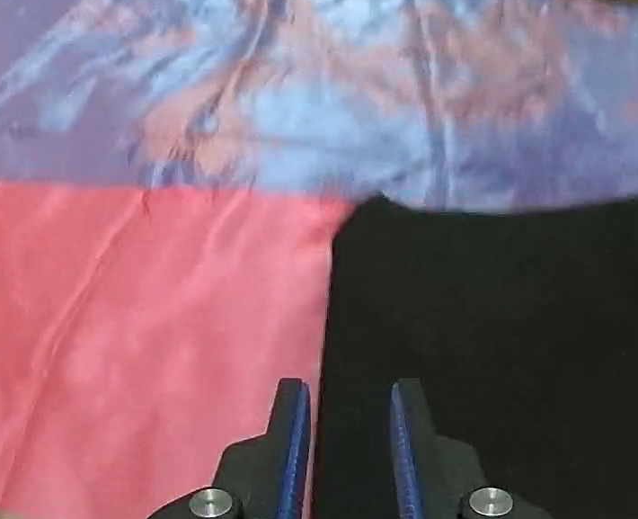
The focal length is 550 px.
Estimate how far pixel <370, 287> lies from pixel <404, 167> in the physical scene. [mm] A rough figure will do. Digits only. 143
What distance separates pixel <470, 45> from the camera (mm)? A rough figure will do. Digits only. 610
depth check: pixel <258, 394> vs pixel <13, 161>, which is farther pixel <13, 161>
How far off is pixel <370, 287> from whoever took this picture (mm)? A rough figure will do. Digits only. 315
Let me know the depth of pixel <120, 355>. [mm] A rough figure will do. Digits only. 285
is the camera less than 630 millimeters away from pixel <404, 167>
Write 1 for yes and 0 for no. 1
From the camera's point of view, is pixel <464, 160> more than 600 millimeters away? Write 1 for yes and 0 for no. 0
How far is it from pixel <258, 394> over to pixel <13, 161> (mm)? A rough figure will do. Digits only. 290
